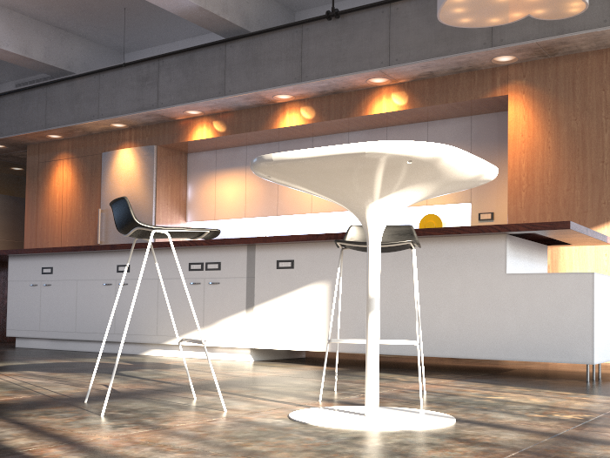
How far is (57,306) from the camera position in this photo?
23.8 ft

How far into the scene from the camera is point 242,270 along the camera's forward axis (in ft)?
19.9

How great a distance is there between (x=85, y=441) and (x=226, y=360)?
12.5 ft

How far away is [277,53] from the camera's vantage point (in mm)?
8154

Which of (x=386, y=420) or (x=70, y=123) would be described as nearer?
(x=386, y=420)

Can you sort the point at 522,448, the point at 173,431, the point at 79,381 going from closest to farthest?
the point at 522,448, the point at 173,431, the point at 79,381

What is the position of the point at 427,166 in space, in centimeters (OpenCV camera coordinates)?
(41, -21, 260)

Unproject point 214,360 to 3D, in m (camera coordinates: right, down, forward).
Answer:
(-0.71, 1.04, 6.01)

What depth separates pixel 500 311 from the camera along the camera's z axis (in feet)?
16.0

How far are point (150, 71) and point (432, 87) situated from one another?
3.44m

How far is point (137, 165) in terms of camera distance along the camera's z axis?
9767 mm

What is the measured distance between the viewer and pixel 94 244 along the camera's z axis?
33.4 feet

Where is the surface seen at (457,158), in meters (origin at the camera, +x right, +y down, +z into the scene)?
(0.51, -0.24, 2.60)

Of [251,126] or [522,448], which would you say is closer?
[522,448]

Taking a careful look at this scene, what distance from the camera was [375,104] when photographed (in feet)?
26.3

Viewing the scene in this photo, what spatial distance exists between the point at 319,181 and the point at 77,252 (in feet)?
15.8

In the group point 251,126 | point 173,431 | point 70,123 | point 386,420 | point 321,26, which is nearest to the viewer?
point 173,431

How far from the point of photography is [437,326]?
511cm

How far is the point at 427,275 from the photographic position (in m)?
5.19

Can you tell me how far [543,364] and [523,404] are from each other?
3.03 m

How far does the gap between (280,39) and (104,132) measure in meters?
3.24

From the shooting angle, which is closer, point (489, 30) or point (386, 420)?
point (386, 420)

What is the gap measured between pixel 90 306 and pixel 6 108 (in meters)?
4.82
